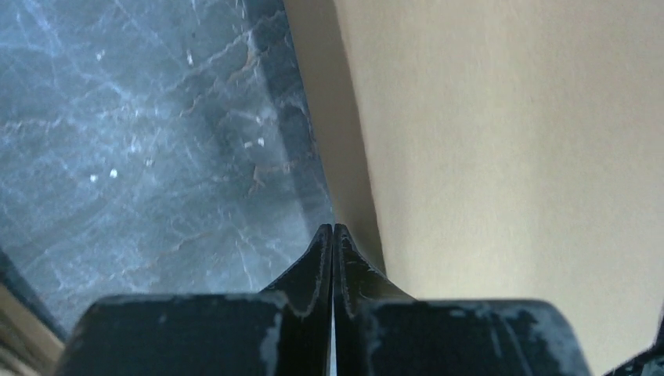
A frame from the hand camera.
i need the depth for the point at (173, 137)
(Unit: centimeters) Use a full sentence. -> The estimated depth of the point at (173, 137) from the camera is 14.0 cm.
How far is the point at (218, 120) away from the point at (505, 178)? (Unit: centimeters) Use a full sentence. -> The actual distance between the point at (218, 120) and the point at (505, 178) is close to 11.7 cm.
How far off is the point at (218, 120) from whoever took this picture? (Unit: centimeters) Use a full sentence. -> The range from the camera to the point at (218, 120) is 14.4 cm.
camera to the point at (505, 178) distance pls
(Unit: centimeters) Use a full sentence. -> Judging by eye, the point at (505, 178) is 12.4 cm from the camera.
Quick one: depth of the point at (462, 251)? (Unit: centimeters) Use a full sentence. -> The picture puts the point at (462, 251) at a depth of 13.0 cm.
